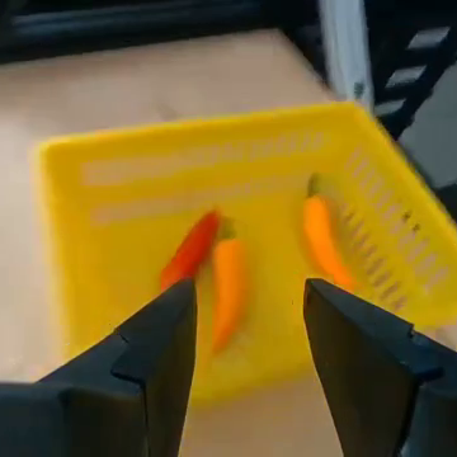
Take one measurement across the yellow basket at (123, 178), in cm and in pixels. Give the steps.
Physical span ≈ 11.6 cm
Opposite edges: (251, 114), (291, 377)
Span in the image = √((291 - 251)² + (377 - 114)²) = 266 px
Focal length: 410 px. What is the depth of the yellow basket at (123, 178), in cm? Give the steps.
Depth = focal length × physical span / span in the image = 410 × 11.6 / 266 = 17.9 cm
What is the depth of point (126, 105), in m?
0.260
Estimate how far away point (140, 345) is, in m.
0.069
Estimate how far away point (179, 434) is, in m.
0.084
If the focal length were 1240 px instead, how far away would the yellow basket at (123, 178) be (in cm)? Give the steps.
Depth = focal length × physical span / span in the image = 1240 × 11.6 / 266 = 54.1 cm
